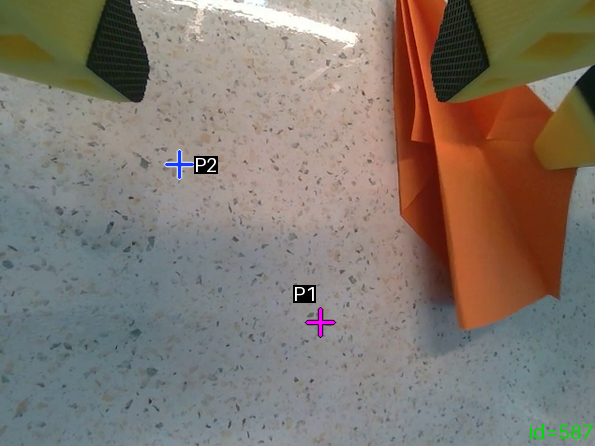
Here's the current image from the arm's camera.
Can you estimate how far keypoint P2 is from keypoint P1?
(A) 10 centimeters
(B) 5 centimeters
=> (A) 10 centimeters
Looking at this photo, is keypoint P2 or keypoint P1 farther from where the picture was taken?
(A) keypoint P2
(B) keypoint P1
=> (B) keypoint P1
